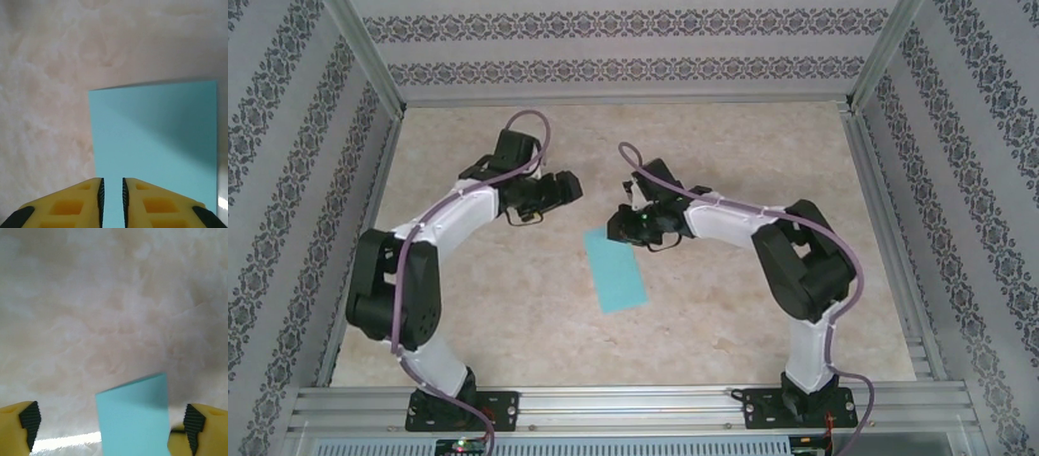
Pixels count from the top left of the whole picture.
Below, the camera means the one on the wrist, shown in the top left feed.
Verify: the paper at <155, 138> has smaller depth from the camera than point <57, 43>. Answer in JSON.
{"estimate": true}
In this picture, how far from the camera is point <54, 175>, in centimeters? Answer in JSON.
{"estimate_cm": 20.6}
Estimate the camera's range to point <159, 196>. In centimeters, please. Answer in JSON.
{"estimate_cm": 7.0}
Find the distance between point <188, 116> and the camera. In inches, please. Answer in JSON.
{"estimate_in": 4.2}
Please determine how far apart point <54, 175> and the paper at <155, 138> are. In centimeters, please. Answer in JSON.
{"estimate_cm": 13.5}
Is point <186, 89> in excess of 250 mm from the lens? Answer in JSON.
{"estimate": false}
